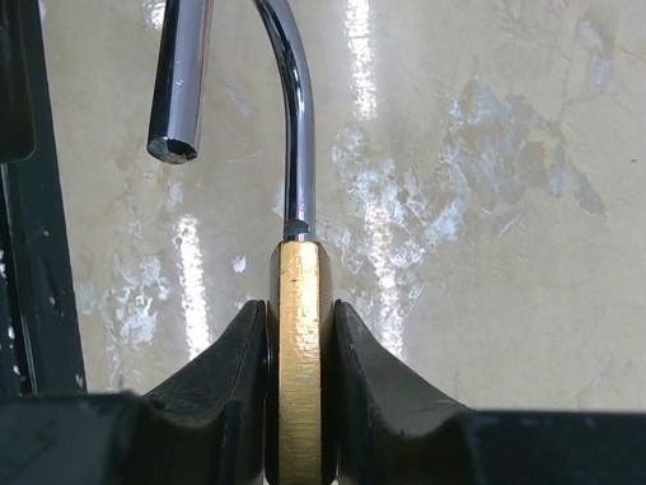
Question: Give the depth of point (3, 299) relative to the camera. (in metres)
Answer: 0.307 m

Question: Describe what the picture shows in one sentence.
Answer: A gripper holds a brass-coloured padlock with its shiny metal shackle open, above a glossy, worn beige surface.

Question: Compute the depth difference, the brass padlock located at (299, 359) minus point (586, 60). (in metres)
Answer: -0.214 m

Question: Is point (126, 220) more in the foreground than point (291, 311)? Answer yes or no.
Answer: No

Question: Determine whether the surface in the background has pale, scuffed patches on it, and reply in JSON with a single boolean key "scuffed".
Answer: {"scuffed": true}

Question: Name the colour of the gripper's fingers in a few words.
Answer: Black

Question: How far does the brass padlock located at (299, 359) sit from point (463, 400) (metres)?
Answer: 0.247 m

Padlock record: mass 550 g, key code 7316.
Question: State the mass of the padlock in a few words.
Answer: 550 g

